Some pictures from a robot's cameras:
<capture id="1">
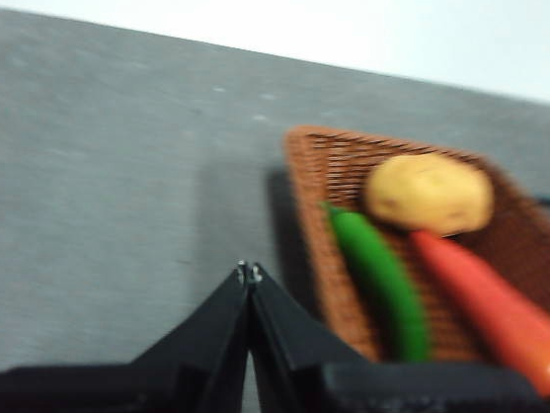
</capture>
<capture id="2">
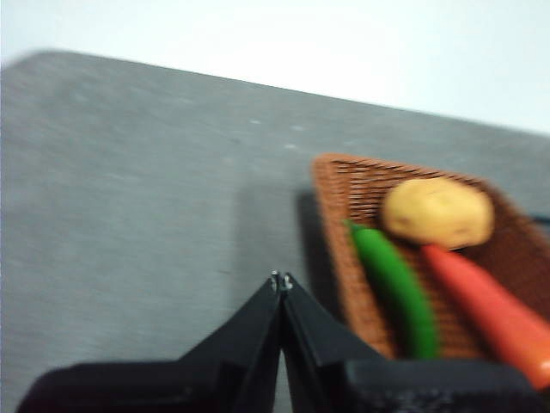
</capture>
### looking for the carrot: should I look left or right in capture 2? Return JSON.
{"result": "right"}

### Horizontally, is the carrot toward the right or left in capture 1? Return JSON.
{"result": "right"}

